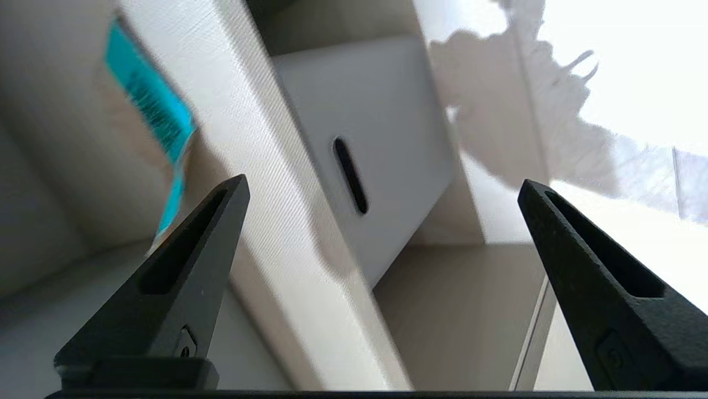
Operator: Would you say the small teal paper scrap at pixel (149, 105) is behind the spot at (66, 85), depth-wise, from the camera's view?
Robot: No.
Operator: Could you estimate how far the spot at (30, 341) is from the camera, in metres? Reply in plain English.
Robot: In camera coordinates, the spot at (30, 341) has a depth of 0.189 metres.
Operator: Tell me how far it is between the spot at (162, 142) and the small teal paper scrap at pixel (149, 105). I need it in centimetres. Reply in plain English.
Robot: The estimated distance from the small teal paper scrap at pixel (149, 105) to the spot at (162, 142) is 2.3 centimetres.
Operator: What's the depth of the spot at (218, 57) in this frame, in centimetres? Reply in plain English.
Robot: The spot at (218, 57) is at a depth of 18.0 centimetres.
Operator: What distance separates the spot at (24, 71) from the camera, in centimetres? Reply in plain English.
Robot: From where the picture was taken, the spot at (24, 71) is about 30.9 centimetres away.
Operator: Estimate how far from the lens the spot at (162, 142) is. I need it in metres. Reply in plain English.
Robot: The estimated depth of the spot at (162, 142) from the camera is 0.230 metres.
